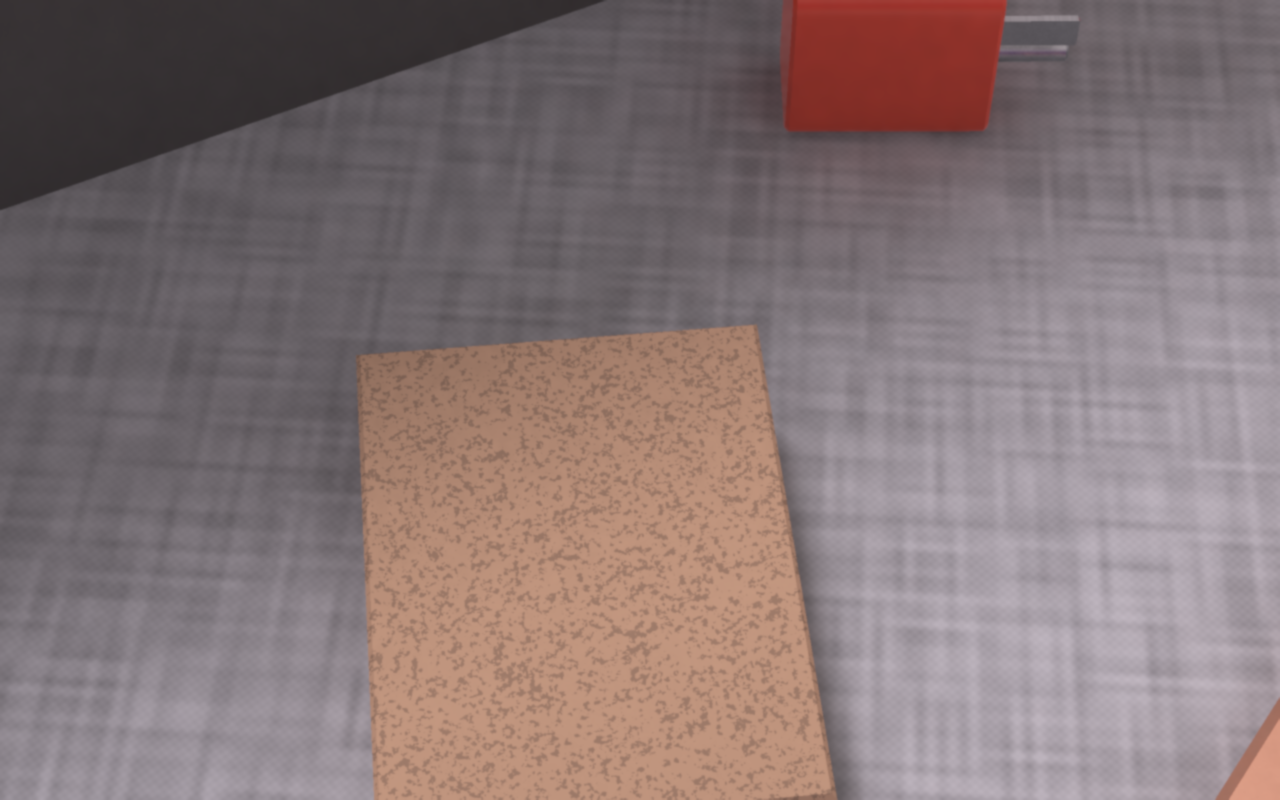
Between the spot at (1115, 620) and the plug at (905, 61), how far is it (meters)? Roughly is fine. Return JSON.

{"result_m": 0.12}

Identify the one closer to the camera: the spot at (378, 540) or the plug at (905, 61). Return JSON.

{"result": "spot at (378, 540)"}

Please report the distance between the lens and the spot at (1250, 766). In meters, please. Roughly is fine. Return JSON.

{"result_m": 0.40}

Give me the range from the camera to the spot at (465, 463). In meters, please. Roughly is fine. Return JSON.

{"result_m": 0.42}

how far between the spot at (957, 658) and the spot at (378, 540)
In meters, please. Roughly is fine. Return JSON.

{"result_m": 0.10}

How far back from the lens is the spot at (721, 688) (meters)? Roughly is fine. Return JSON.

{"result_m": 0.39}

